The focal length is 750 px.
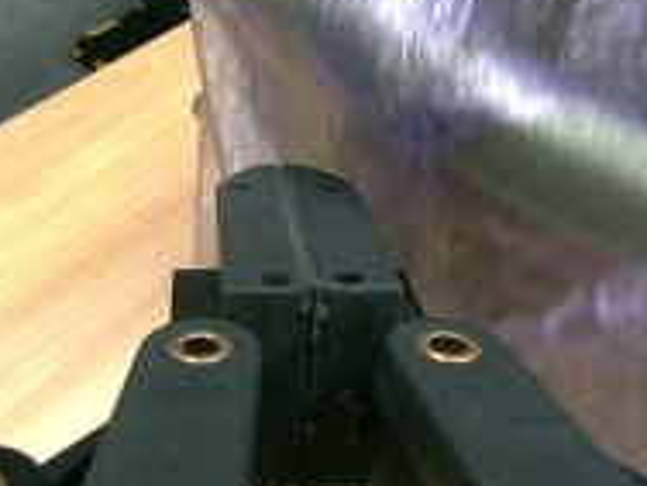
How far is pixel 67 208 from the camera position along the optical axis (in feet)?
1.119

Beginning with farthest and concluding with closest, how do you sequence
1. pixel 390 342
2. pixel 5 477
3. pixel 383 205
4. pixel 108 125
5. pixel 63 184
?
1. pixel 108 125
2. pixel 63 184
3. pixel 383 205
4. pixel 390 342
5. pixel 5 477

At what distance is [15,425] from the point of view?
10.14 inches

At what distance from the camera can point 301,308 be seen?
3.29 inches

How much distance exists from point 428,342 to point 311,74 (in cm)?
5.8

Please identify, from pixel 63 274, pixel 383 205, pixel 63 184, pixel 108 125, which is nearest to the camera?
pixel 383 205

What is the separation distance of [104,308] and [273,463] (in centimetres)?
22.8

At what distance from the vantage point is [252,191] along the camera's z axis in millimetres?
110

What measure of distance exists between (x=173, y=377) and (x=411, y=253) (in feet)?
0.200

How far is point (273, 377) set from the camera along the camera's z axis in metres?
0.086

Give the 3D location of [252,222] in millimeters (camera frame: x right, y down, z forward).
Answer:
(-10, -3, 98)

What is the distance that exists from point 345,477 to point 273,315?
0.023 metres

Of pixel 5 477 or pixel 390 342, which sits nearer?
pixel 5 477

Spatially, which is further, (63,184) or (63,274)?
(63,184)

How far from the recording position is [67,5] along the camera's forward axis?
67.22 inches

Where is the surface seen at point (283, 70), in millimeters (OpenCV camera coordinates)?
(-7, -30, 130)

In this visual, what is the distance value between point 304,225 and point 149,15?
163.2 centimetres

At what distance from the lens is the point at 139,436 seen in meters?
0.061

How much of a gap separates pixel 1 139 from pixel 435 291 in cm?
31.7

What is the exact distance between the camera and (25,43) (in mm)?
1579

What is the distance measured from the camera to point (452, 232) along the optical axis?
11.0 centimetres

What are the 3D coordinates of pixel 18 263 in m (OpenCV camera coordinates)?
(-0.133, 0.009, 0.312)
